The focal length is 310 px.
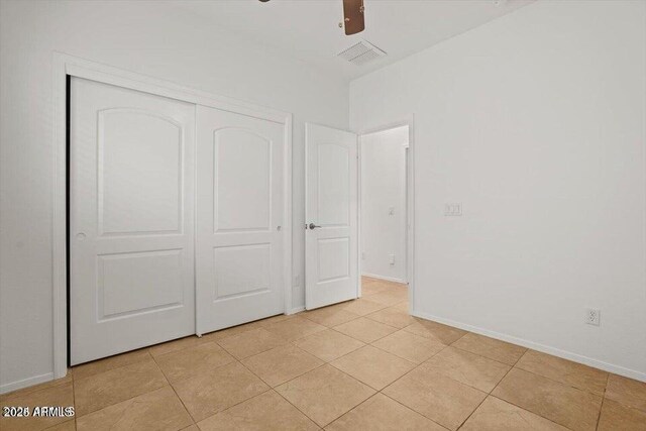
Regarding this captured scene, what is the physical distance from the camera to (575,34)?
2.29m

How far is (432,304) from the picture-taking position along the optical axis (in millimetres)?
3152

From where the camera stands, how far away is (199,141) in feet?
8.86

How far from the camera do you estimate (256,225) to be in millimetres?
3096

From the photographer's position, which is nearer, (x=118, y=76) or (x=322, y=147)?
(x=118, y=76)

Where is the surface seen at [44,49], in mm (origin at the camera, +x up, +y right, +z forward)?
(1077, -1809, 2021)

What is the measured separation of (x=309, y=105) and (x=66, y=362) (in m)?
3.08

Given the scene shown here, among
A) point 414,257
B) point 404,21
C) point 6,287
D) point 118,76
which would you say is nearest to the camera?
point 6,287

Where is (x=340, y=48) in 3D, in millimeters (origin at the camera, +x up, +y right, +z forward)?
(1700, 180, 3172)

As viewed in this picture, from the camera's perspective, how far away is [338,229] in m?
3.70

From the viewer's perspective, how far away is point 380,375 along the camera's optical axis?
2072 millimetres

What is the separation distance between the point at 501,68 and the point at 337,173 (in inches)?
73.3

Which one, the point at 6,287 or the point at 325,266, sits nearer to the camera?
the point at 6,287

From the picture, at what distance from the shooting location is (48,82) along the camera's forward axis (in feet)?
6.64

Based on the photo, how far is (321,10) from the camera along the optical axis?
2.57m

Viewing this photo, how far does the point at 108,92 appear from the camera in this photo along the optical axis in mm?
2281

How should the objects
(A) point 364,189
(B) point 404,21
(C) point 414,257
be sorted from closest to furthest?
(B) point 404,21 < (C) point 414,257 < (A) point 364,189

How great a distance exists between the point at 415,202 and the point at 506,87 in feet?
4.22

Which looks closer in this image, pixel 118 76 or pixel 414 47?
pixel 118 76

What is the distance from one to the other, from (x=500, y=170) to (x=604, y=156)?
669 millimetres

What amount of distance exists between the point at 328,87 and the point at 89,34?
7.60 feet

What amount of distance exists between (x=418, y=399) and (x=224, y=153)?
2.43 metres

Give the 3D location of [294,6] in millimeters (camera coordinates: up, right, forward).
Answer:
(1705, -235, 2535)
